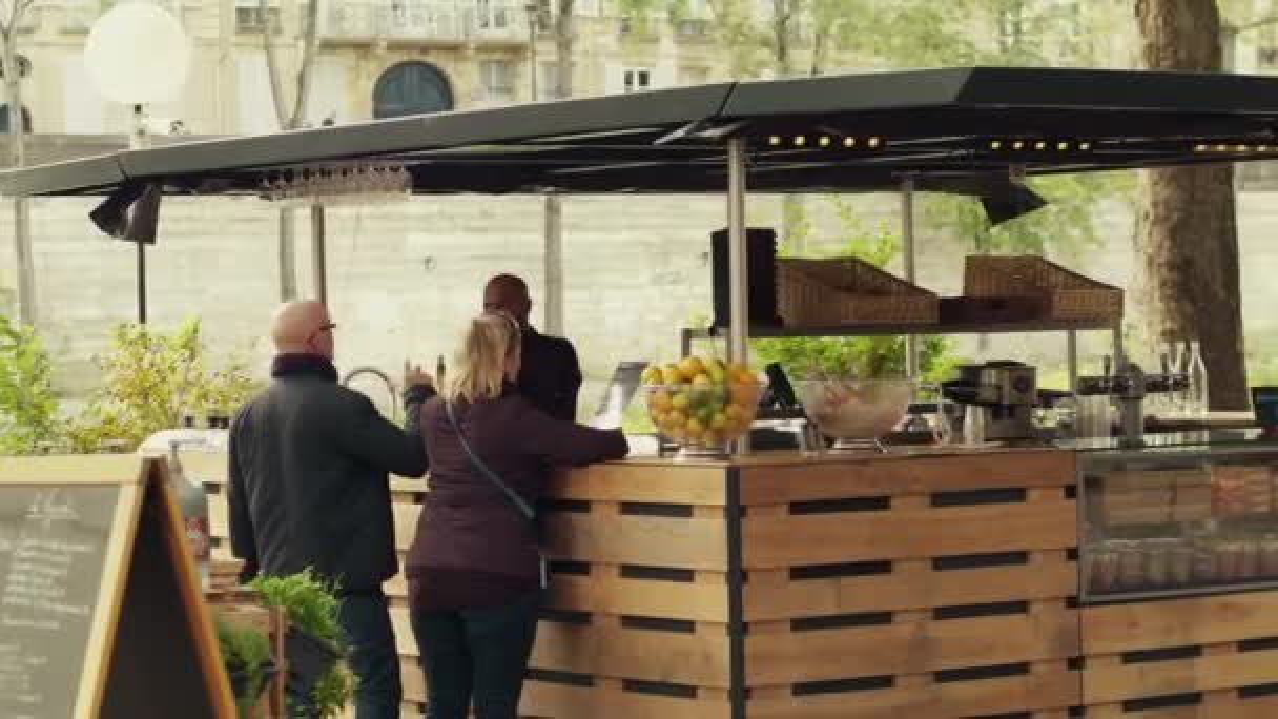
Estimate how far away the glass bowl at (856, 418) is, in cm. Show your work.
Endpoints: (800, 398), (912, 396)
Physical span ≈ 36.6 cm
Span in the image = √((912 − 800)² + (398 − 396)²) = 112 px
Focal length ≈ 2970 px
Depth = focal length × physical span / span in the image = 2970 × 36.6 / 112 = 970.6 cm
